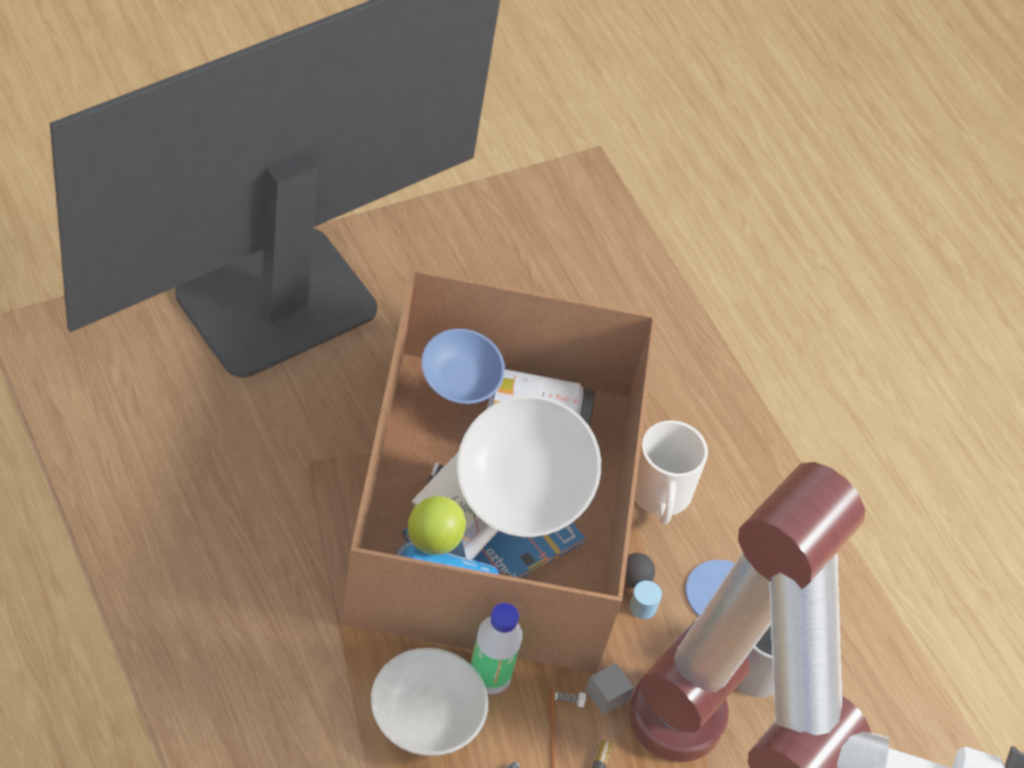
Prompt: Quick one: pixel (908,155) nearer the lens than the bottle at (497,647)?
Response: no

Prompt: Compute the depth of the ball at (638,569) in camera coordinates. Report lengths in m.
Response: 2.4

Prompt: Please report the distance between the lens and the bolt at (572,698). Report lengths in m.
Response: 2.3

